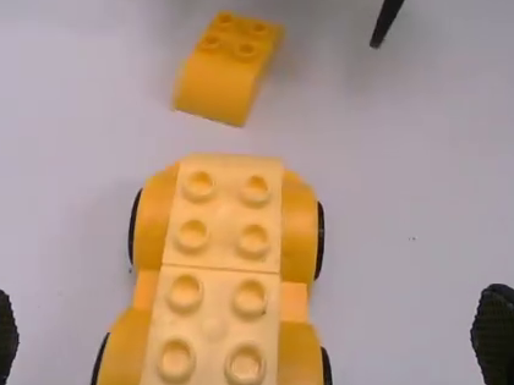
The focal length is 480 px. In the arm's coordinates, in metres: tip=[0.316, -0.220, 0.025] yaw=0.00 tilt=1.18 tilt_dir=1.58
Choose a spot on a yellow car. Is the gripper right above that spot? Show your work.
Yellow car: pixel (219, 265)
Spot straight below the gripper: (248, 352)
Offset right in the picture ~ -0.007 m
Offset up in the picture ~ 0.023 m
Picture right, in the arm's axes = (cos(yaw), sin(yaw)) = (cos(0.00), sin(0.00)) = (1.000, 0.000)
Picture up, in the arm's axes = (-sin(yaw), cos(yaw)) = (0.000, 1.000)
Move = offset right * picture right + offset up * picture up = -0.007 * (1.000, 0.000) + 0.023 * (0.000, 1.000) = (-0.007, 0.023) m
Goal = tip + move = (0.316, -0.220) + (-0.007, 0.023) = (0.309, -0.197) m
Distance to move = sqrt((-0.007)**2 + 0.023**2) = 0.024 m
Lined up (within 0.02 m)? 0.024 >= 0.02, so no
